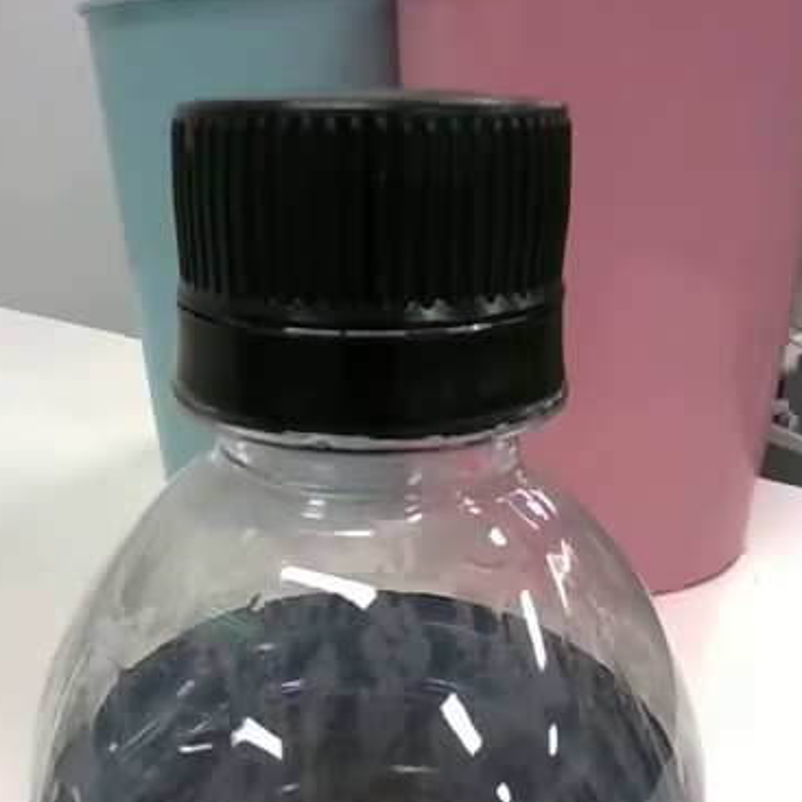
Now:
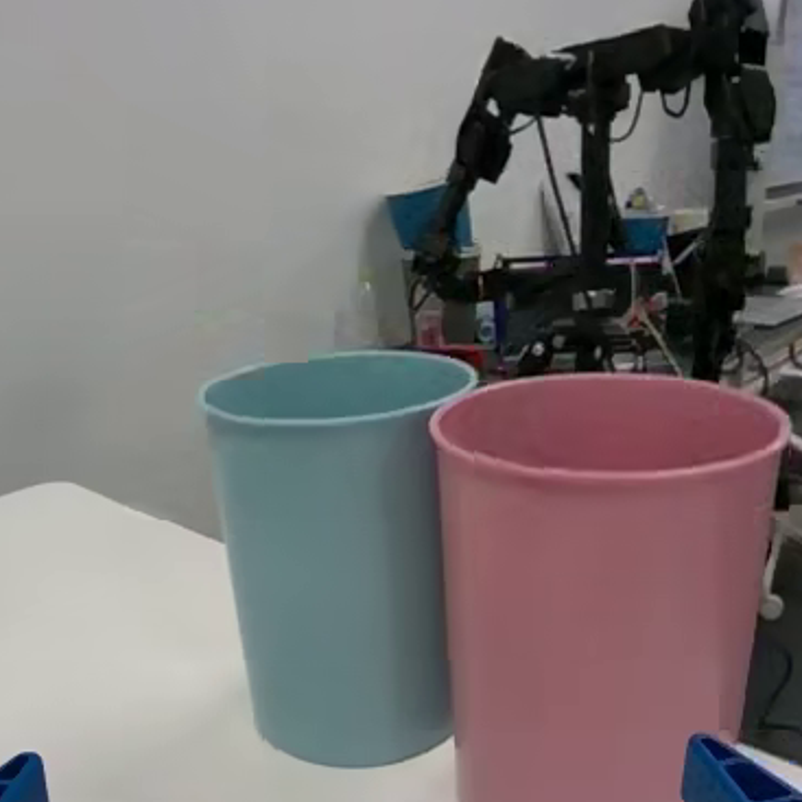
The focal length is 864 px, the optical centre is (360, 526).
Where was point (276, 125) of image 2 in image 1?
out of view
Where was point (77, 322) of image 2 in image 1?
out of view
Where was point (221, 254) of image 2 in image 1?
hidden
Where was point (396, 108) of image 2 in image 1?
out of view
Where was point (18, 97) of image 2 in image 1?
out of view
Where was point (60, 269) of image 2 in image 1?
out of view
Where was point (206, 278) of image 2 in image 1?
hidden
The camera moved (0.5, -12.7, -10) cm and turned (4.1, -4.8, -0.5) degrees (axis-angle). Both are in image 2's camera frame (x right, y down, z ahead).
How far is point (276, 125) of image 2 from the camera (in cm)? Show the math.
Same point in image 1: out of view, so can't triangulate
Depth by eye ≈ 178.9 cm
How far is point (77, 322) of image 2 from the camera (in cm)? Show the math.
Same point in image 1: out of view, so can't triangulate
Depth by eye ≈ 158.1 cm
